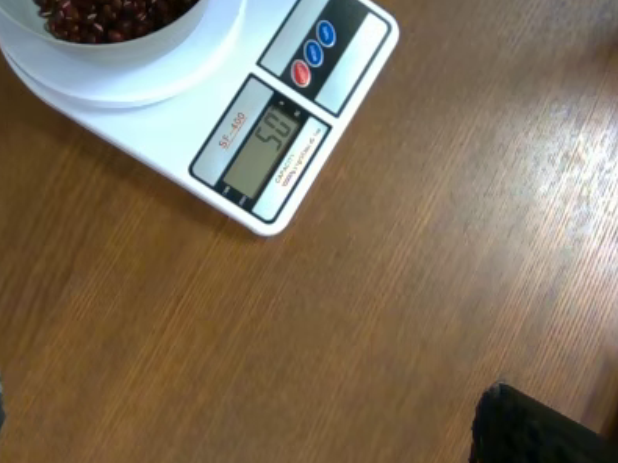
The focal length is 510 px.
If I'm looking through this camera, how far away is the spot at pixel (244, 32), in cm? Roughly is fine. Roughly 29 centimeters
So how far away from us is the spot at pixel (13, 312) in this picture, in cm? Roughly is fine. Roughly 27 centimeters
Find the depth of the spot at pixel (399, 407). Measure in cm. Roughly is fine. Roughly 30 centimeters
